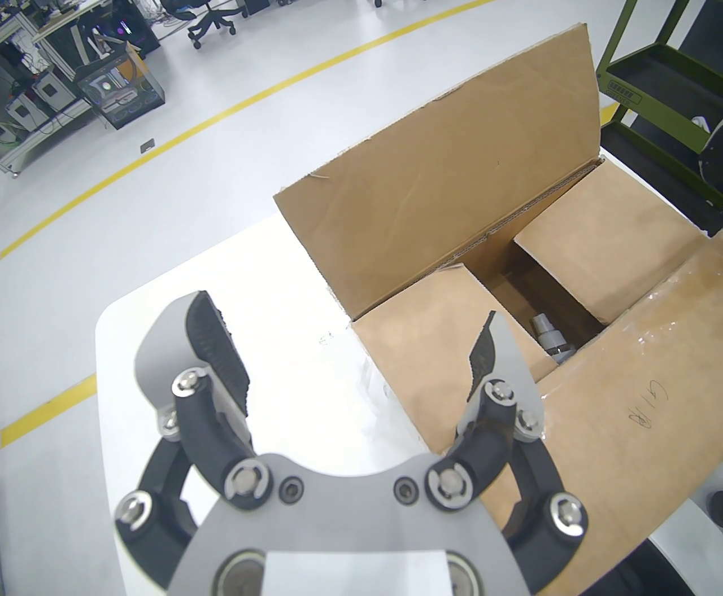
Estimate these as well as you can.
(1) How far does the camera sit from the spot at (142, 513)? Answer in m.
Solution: 0.060
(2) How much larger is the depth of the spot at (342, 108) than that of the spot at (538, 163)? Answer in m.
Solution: 1.363
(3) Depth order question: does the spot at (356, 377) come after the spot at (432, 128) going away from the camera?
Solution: yes
